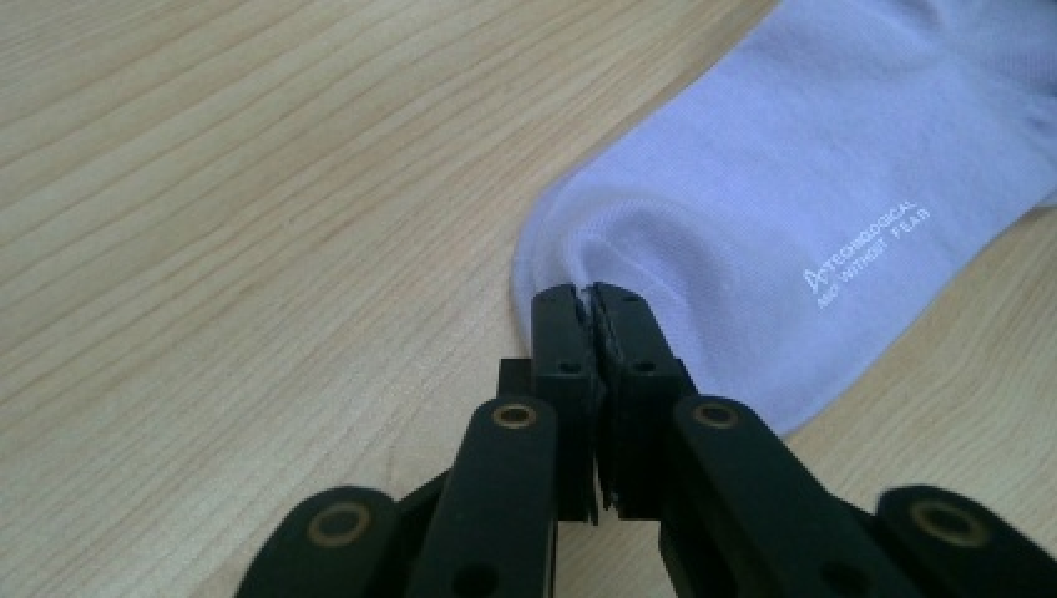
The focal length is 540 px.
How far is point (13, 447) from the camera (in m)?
0.113
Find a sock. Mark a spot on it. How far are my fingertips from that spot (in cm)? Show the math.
Where the fingertips would meet: at (574, 335), depth ≈ 11.4 cm
Sock: at (793, 203), depth ≈ 13.9 cm
Forward = object depth - fingertip depth = 13.9 - 11.4 = 2.5 cm
Right of the fingertips ≈ 5.9 cm
Down from the fingertips ≈ -3.2 cm
Total distance = sqrt(forward^2 + right^2 + down^2) = sqrt(2.5^2 + 5.9^2 + (-3.2)^2) = 7.2 cm
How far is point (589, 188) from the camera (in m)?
0.130
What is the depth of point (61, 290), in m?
0.124
